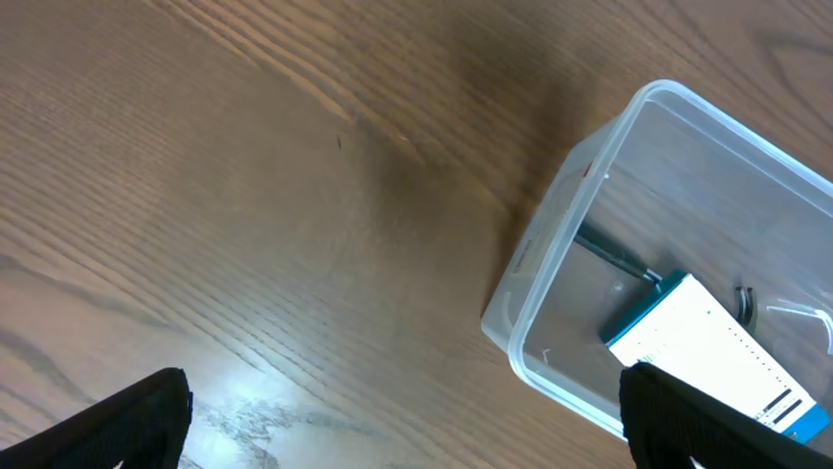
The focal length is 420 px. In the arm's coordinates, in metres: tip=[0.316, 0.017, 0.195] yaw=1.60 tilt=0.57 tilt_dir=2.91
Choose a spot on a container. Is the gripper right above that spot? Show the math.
Container: pixel (674, 180)
Spot straight below the gripper: (369, 308)
Gap right in the image ≈ 0.244 m
Gap up in the image ≈ 0.104 m
Image right, in the arm's axes = (cos(yaw), sin(yaw)) = (cos(1.60), sin(1.60)) = (-0.029, 1.000)
Image up, in the arm's axes = (-sin(yaw), cos(yaw)) = (-1.000, -0.029)
Move = gap right × image right + gap up × image up = 0.244 × (-0.029, 1.000) + 0.104 × (-1.000, -0.029) = (-0.111, 0.241) m
Goal = tip + move = (0.316, 0.017) + (-0.111, 0.241) = (0.205, 0.258) m
Length of the move = √((-0.111)² + 0.241²) = 0.265 m
Lined up (within 0.02 m)? 0.265 ≥ 0.02, so no
